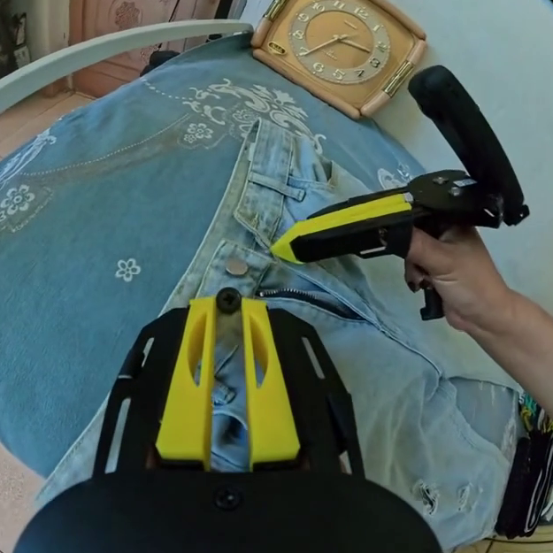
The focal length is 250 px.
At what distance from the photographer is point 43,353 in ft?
0.493

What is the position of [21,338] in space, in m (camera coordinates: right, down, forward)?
(-0.232, 0.049, 0.142)

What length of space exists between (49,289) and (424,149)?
1137 millimetres

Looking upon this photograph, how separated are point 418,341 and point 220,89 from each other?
0.610 meters

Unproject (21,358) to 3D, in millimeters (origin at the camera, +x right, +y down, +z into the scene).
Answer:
(-228, 68, 136)

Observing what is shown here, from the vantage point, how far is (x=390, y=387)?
0.967 ft

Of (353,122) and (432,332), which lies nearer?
(432,332)

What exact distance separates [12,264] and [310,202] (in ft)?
1.282

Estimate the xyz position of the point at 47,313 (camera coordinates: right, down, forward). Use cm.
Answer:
(-21.3, 2.8, 16.5)

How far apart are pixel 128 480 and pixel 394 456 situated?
1.216 feet

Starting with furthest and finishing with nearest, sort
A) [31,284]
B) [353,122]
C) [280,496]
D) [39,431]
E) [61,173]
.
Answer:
[353,122] > [61,173] > [31,284] > [39,431] > [280,496]

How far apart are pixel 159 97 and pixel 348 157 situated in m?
0.420

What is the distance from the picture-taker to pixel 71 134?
250 millimetres

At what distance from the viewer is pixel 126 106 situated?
0.319 m

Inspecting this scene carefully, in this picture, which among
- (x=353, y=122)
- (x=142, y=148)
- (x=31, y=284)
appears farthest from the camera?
(x=353, y=122)

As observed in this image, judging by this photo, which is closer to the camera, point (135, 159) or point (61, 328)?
point (61, 328)

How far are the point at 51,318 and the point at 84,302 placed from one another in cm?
3.7

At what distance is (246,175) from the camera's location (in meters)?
0.359

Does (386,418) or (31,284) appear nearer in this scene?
(31,284)

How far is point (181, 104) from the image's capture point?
14.90 inches

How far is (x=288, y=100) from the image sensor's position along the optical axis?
1.847ft

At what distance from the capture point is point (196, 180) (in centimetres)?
31.7

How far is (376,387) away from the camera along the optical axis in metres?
0.284
